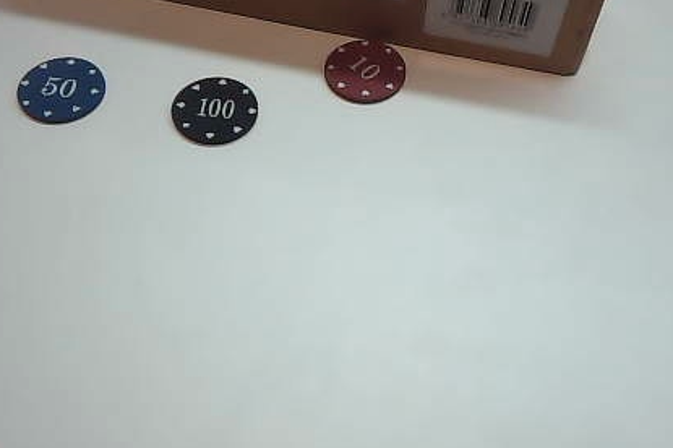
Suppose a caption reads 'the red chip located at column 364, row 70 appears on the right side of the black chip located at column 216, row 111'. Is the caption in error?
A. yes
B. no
B
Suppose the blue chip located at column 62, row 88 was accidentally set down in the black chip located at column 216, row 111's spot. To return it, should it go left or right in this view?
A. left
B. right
A
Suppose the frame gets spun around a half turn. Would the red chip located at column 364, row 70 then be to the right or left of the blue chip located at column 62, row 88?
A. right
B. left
B
